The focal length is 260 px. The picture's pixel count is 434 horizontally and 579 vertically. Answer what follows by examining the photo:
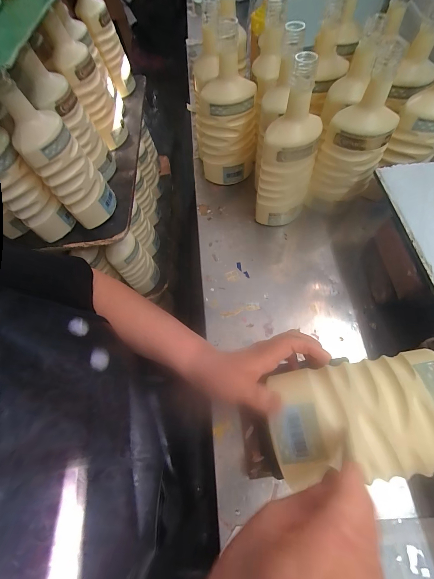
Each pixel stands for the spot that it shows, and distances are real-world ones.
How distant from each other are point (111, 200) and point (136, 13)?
0.923 meters

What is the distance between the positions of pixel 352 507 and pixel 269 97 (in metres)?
0.511

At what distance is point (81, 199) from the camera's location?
0.444 meters

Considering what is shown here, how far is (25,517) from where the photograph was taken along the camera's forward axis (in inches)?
7.00

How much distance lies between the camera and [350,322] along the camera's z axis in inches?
16.06

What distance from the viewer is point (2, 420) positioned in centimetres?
18.4

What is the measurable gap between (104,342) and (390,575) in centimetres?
40.5

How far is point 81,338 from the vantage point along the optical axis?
270 millimetres

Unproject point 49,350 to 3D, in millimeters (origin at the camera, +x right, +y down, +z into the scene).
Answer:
(-147, 53, 235)

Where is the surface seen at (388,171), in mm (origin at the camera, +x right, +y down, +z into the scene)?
(273, -187, 384)

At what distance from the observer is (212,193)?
553mm

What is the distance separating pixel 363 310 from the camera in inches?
16.33

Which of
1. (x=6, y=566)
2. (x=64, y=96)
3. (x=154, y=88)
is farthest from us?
(x=154, y=88)

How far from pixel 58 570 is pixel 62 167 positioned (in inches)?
17.79

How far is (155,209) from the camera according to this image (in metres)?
0.840

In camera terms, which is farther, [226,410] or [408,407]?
[226,410]

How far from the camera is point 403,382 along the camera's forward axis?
23.0 centimetres

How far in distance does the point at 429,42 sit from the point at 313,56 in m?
0.246

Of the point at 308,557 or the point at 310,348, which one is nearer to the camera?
the point at 308,557

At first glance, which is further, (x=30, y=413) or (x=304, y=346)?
(x=304, y=346)

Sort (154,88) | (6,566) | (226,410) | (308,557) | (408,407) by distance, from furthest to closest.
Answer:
(154,88) > (226,410) > (408,407) > (6,566) > (308,557)

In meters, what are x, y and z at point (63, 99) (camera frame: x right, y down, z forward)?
(-0.243, -0.305, 0.411)

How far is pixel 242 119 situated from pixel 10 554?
0.566 meters
